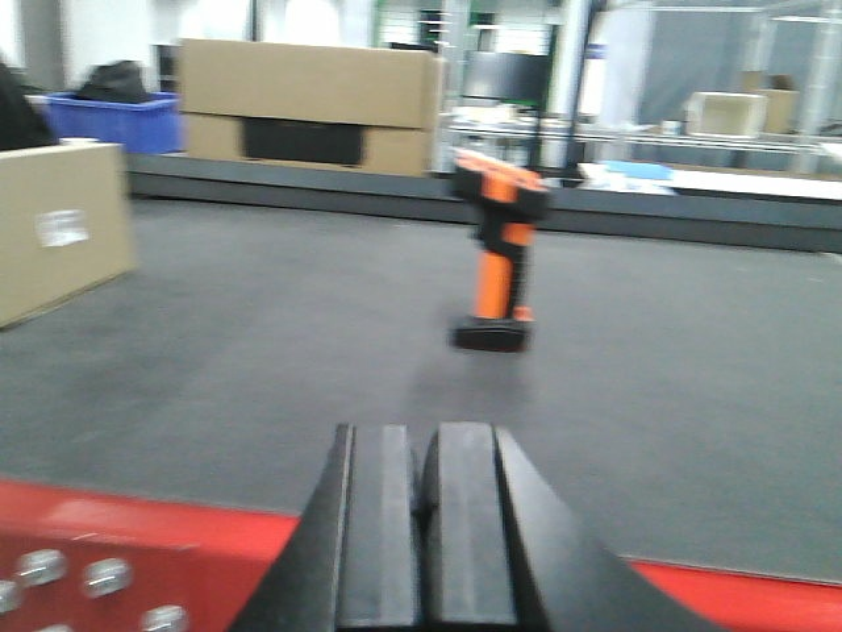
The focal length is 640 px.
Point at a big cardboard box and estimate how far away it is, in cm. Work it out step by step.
Location: (372, 98)
Endpoints: (182, 99), (437, 114)
Apparent span = √((437 - 182)² + (114 - 99)²) = 255 px
Physical span ≈ 48.6 cm
Distance from the camera = focal length × physical span / apparent span = 640 × 48.6 / 255 = 122.0 cm
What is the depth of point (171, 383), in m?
0.52
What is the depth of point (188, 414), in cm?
47.4
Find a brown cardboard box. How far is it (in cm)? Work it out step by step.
Location: (66, 242)
Endpoints: (57, 146), (68, 297)
Apparent span = √((68 - 57)² + (297 - 146)²) = 151 px
Physical span ≈ 15.4 cm
Distance from the camera = focal length × physical span / apparent span = 640 × 15.4 / 151 = 65.3 cm
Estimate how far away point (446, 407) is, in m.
0.51
